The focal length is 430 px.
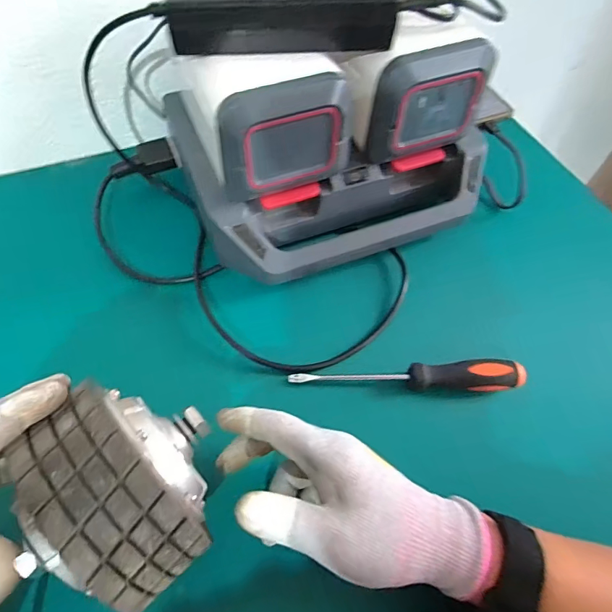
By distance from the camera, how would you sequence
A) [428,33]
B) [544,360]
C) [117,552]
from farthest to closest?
[544,360] → [428,33] → [117,552]

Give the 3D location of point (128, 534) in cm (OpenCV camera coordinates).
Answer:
(-8.6, 11.0, 20.4)

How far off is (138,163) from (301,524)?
39.2 centimetres

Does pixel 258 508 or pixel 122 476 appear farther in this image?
pixel 258 508

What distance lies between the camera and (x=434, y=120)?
378mm

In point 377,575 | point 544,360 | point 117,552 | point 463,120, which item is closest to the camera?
point 117,552

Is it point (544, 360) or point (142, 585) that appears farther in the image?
point (544, 360)

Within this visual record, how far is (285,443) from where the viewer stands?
268 millimetres

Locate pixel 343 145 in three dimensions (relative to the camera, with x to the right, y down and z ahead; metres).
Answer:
(0.032, -0.137, 0.366)

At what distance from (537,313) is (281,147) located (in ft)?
1.457

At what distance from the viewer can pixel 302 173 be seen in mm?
366

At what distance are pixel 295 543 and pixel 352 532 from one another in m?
0.032

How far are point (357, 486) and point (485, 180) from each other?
0.387 m

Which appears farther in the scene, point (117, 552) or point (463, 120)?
point (463, 120)

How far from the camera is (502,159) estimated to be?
465 millimetres

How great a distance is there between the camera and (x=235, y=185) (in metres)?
0.352

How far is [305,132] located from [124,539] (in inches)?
11.89

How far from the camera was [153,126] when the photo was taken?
51.1cm

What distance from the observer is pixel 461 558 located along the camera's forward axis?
9.49 inches

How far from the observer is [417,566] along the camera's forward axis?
23.8 cm

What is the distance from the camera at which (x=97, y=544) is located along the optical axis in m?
0.198

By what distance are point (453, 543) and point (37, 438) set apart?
23.2 cm

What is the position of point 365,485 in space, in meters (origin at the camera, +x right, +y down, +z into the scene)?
(0.034, 0.102, 0.247)
